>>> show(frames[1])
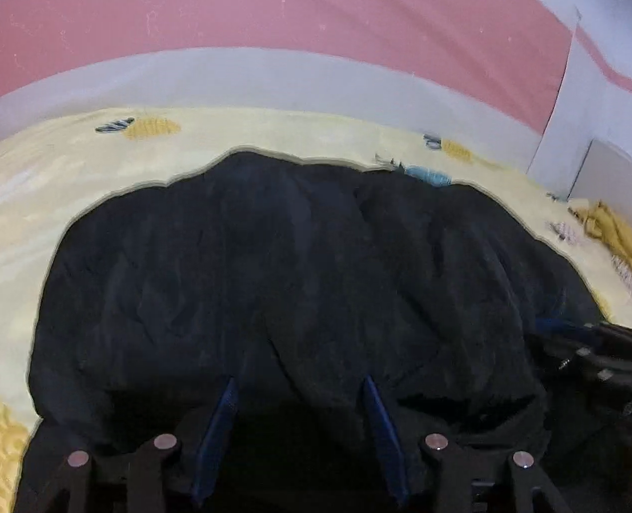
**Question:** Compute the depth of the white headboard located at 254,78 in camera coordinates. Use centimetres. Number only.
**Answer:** 58.2

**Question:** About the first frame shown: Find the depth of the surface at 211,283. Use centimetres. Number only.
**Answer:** 12.9

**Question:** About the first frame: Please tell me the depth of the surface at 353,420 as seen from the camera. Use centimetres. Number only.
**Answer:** 10.2

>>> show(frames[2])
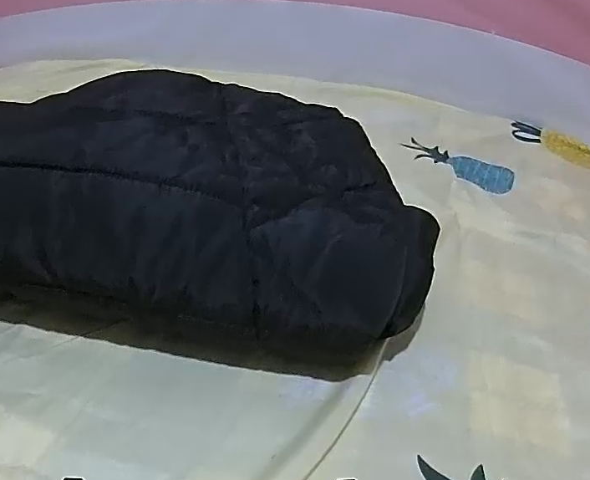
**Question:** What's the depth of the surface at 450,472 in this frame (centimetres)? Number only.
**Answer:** 24.1

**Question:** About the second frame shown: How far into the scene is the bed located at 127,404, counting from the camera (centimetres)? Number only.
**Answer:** 25.4

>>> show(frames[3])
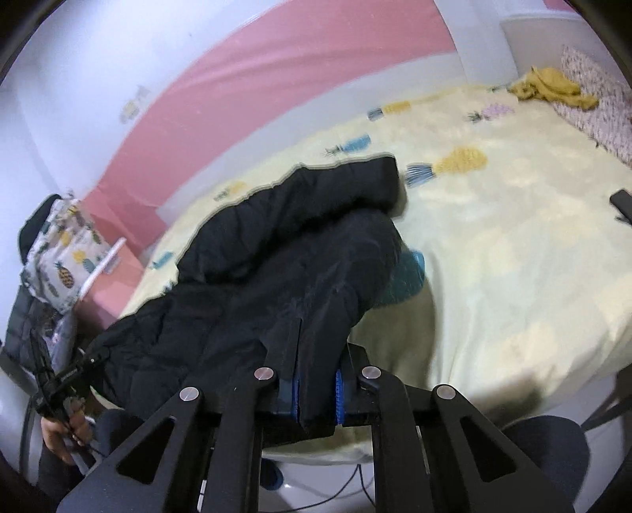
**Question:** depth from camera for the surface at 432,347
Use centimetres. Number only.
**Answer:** 19.5

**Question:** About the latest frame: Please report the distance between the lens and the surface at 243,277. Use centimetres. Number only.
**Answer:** 37.7

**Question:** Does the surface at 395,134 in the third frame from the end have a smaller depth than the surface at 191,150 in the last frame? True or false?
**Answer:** True

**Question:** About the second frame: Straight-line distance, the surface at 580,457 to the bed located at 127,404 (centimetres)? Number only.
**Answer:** 27.0

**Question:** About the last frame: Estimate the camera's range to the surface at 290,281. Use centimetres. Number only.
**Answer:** 31.1

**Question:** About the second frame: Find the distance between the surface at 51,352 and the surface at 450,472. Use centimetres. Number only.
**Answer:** 24.1

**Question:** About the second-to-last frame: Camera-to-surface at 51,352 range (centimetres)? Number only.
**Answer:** 27.9

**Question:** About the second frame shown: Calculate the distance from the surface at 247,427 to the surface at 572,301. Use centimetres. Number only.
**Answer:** 32.3

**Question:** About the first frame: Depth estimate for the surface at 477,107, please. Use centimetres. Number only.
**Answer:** 70.7

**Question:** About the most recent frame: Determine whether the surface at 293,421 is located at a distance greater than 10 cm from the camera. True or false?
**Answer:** False

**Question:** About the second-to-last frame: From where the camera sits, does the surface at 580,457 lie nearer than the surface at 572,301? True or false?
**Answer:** True

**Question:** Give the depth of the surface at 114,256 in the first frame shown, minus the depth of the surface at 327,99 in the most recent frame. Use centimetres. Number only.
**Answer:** -67.1

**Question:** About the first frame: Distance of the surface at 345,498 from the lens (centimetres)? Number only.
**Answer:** 8.7

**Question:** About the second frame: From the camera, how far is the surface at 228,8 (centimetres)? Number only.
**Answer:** 91.6

